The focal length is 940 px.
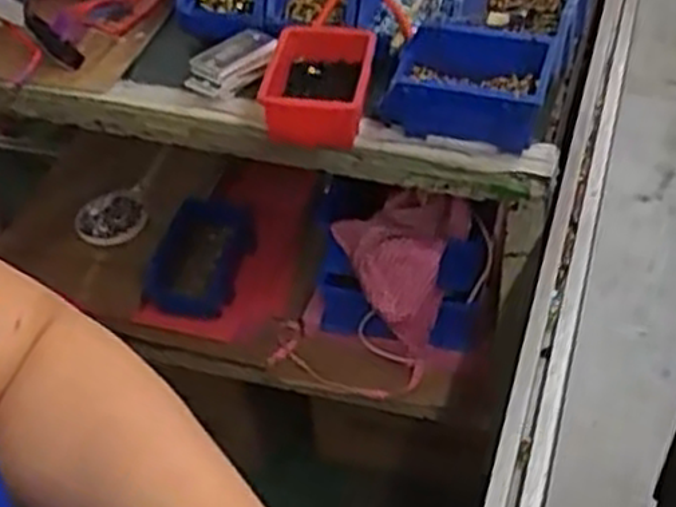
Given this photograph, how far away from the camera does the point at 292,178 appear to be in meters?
1.381

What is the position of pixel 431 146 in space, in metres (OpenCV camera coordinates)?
(0.092, -0.105, 0.919)

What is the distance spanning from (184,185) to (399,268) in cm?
42.6

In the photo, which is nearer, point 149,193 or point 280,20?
point 280,20

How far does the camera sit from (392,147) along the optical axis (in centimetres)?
92.1

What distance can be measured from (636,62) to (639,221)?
332 millimetres

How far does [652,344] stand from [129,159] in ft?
2.889

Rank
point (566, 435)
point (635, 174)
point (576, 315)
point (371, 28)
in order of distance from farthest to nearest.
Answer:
point (371, 28)
point (635, 174)
point (576, 315)
point (566, 435)

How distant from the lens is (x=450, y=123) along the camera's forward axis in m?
0.909

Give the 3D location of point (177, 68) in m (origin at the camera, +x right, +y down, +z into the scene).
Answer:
(-0.168, -0.195, 1.015)

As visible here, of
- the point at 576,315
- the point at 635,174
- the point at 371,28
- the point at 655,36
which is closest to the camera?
the point at 576,315

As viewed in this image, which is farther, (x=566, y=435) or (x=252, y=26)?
(x=252, y=26)

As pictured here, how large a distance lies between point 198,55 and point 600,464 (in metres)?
0.599

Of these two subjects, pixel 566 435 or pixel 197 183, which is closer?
pixel 566 435

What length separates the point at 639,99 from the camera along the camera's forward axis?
40.54 inches

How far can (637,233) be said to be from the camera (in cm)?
86.5

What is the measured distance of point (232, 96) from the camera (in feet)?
3.214

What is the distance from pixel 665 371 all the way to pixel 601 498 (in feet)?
0.423

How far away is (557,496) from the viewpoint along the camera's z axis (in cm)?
67.0

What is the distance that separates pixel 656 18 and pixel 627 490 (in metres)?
0.716

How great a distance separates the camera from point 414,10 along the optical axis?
1.058 m

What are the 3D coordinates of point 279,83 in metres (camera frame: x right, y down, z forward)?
(-0.061, -0.178, 0.997)

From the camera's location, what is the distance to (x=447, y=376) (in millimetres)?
1147
